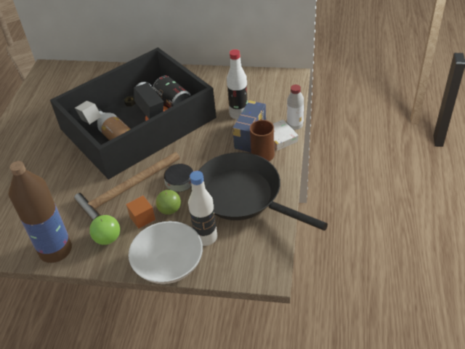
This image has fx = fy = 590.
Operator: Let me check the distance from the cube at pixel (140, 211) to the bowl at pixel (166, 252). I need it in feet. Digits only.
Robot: 0.4
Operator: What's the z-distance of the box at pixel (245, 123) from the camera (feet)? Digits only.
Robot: 5.6
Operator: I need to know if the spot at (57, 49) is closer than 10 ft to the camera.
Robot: yes
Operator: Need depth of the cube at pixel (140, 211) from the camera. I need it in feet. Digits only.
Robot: 5.1
